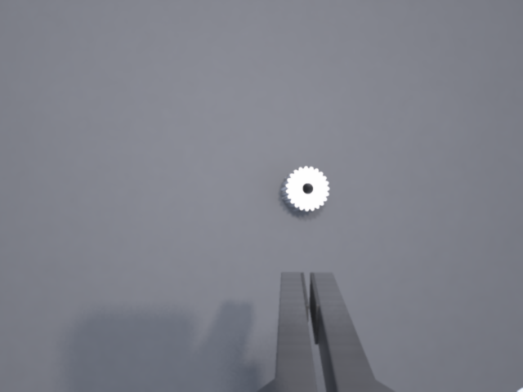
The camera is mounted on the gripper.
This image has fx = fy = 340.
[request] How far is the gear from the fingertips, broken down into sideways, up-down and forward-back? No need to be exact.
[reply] right by 1 cm, up by 0 cm, forward by 12 cm
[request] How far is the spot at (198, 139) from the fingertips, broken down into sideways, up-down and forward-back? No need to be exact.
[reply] left by 6 cm, up by 3 cm, forward by 13 cm
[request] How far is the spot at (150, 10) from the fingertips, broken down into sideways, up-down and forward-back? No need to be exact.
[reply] left by 10 cm, up by 11 cm, forward by 16 cm
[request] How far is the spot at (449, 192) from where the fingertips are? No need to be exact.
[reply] 19 cm
